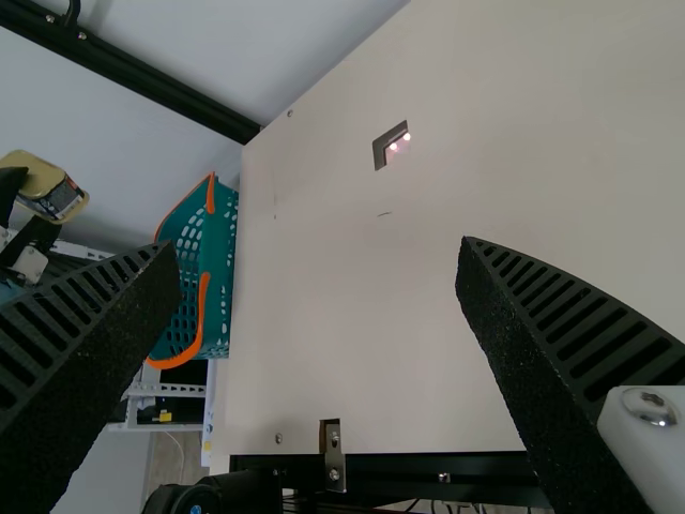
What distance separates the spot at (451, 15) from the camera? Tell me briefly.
Close to 54.5 cm.

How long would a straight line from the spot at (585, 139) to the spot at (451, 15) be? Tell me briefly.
Roughly 27.7 cm in a straight line.

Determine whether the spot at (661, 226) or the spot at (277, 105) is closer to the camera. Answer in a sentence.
The spot at (661, 226) is nearer.

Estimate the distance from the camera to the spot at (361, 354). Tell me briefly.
Close to 51.7 cm.

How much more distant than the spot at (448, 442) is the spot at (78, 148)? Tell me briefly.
55.6 cm farther.

